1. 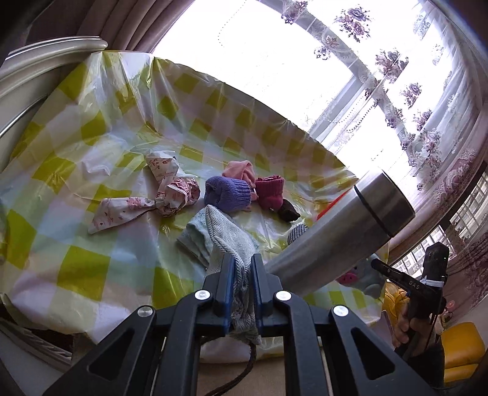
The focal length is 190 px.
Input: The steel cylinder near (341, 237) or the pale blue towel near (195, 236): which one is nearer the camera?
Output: the steel cylinder
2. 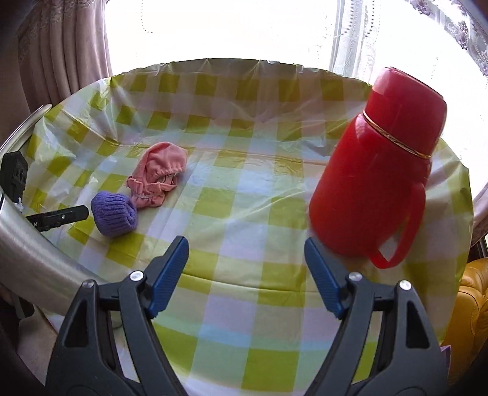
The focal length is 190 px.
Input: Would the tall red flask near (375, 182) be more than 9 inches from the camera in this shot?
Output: no
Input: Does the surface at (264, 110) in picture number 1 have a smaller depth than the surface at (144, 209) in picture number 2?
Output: no
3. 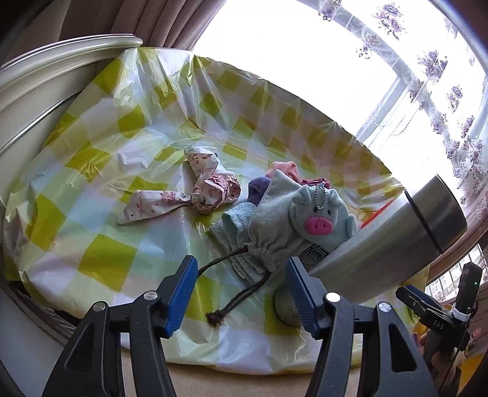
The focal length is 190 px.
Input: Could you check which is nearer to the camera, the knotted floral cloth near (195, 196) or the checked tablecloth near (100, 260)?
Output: the checked tablecloth
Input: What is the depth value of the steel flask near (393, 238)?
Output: about 3.9 inches
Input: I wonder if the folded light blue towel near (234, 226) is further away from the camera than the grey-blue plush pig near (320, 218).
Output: yes
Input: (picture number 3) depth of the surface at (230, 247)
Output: about 9.1 inches
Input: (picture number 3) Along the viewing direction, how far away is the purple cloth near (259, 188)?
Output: about 10.6 inches
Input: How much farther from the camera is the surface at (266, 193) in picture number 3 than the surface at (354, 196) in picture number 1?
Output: 4.1 inches
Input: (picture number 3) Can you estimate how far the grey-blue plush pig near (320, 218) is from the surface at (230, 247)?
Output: about 4.4 inches
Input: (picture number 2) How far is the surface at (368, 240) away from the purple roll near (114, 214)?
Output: about 12.6 inches
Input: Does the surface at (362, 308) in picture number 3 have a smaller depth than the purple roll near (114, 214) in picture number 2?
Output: yes
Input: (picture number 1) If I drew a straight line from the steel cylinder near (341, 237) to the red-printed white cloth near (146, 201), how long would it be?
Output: about 9.3 inches
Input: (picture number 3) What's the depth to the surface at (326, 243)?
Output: about 8.2 inches
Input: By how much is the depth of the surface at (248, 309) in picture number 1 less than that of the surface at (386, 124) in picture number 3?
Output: 15.2 inches
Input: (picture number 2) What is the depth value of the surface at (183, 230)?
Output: about 9.8 inches
